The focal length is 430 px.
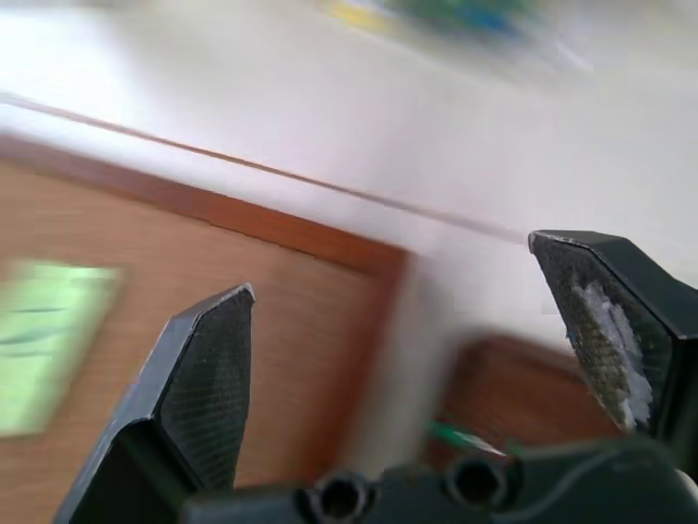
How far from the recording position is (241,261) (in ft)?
0.651

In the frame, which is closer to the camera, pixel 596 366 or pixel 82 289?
pixel 596 366

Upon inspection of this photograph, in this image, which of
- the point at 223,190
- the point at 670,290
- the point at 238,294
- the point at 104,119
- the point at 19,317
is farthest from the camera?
the point at 104,119

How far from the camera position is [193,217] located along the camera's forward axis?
21.3cm

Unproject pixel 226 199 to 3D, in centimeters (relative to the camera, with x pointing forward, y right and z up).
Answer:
(22.1, -6.0, 3.2)

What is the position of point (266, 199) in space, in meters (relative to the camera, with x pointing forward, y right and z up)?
(0.229, -0.041, 0.033)

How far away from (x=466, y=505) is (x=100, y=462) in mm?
46

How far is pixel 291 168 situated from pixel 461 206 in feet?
0.317

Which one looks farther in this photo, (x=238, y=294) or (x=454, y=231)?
(x=454, y=231)

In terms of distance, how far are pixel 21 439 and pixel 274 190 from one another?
0.504 feet

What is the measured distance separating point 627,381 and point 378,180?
7.30 inches

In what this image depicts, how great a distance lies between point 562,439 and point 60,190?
0.858 ft

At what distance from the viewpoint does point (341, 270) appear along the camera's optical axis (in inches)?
7.70

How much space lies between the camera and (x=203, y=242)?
20.5 cm

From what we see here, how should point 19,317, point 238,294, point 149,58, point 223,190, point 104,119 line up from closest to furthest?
point 238,294 → point 19,317 → point 223,190 → point 104,119 → point 149,58

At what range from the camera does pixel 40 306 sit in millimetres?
188

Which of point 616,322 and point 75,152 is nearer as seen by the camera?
point 616,322

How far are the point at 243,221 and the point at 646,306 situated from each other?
0.179 metres

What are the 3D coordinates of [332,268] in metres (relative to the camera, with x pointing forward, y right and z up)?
(0.196, -0.005, -0.003)

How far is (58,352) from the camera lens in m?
0.178

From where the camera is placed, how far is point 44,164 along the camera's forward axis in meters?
0.234

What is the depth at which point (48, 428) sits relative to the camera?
0.530ft

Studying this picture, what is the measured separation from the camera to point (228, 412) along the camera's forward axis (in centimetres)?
8.1
